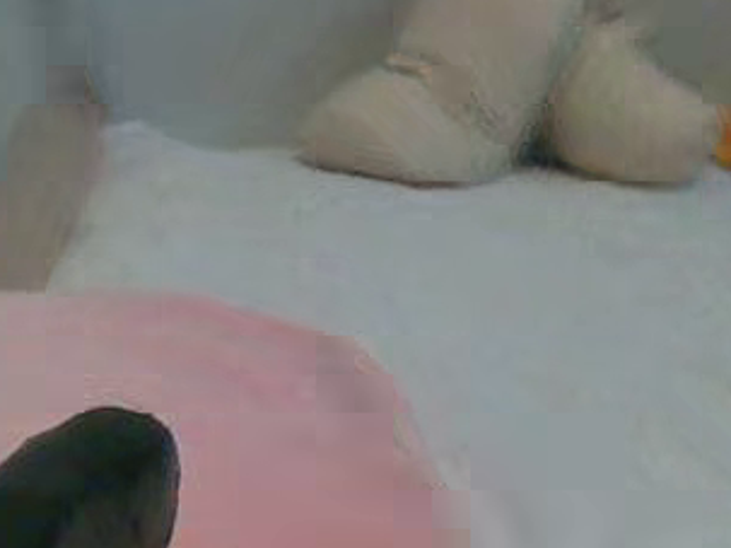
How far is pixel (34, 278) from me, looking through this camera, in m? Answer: 0.699 m
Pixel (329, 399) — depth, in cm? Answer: 29.6 cm
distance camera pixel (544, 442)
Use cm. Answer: 53.9 cm
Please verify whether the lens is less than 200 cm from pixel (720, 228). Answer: Yes
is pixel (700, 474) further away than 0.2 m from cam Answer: Yes
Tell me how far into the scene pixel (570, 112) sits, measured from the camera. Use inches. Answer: 45.9 in
